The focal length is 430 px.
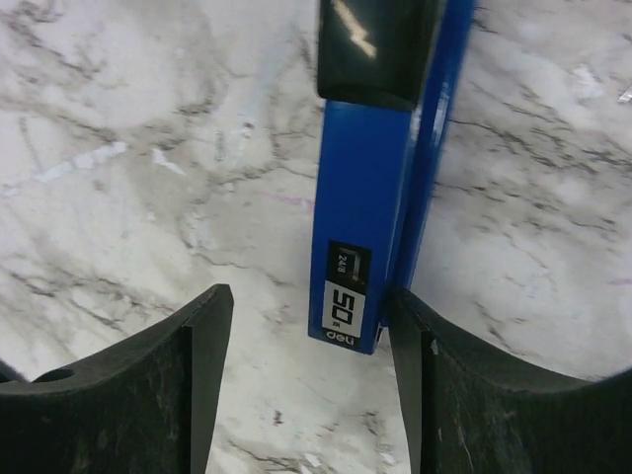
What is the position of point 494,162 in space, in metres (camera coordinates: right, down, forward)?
(0.060, -0.025, 0.142)

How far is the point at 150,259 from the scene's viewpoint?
7.98 inches

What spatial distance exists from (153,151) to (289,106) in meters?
0.066

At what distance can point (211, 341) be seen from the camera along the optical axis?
0.120m

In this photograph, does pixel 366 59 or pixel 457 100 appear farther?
pixel 457 100

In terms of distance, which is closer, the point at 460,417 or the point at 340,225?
the point at 460,417

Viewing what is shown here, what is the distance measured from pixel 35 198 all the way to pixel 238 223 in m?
0.115

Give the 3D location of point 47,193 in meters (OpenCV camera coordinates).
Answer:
(-0.132, -0.022, 0.213)

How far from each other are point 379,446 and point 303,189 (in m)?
0.119

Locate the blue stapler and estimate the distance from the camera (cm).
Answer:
[368,188], 11.8 cm

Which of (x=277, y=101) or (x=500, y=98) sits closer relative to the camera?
(x=500, y=98)

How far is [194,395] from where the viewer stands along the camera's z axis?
104 mm

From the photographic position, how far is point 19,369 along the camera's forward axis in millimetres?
263

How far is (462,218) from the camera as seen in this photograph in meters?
0.150

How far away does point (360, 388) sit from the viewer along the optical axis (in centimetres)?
18.4

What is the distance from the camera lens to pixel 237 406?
0.691 feet

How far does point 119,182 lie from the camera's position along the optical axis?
0.196 m

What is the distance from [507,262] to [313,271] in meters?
0.070
